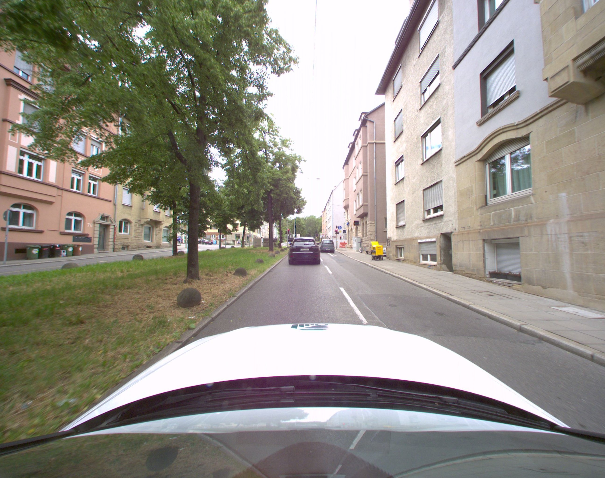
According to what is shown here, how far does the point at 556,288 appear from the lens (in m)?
5.83

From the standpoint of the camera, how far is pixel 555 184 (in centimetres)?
592

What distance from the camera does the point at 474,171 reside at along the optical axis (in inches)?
346

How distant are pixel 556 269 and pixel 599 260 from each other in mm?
923

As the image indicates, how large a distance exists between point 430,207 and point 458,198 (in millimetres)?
2405

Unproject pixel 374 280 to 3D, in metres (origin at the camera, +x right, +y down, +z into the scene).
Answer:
(2.59, 1.63, 8.65)

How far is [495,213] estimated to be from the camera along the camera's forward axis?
7808 mm

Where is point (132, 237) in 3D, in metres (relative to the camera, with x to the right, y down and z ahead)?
(-18.44, -0.01, 23.99)

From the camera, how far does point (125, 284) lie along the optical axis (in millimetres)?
5748

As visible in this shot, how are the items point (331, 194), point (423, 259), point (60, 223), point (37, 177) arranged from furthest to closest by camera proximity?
point (331, 194) > point (60, 223) > point (37, 177) > point (423, 259)

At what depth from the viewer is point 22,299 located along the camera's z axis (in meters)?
4.12

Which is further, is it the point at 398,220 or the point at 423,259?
the point at 398,220

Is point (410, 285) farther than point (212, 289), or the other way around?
point (410, 285)

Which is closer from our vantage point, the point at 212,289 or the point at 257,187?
the point at 212,289

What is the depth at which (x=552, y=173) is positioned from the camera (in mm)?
6011

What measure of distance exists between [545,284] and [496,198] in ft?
11.0

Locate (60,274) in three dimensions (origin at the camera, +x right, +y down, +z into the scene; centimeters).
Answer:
(-766, 112, 704)

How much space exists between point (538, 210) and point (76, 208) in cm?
2764

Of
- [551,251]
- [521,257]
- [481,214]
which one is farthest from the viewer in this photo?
[481,214]

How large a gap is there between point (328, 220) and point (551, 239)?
209 feet

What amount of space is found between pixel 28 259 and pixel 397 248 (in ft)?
80.7

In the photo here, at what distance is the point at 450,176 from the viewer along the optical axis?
1034 centimetres

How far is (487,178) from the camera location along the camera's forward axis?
8.51m
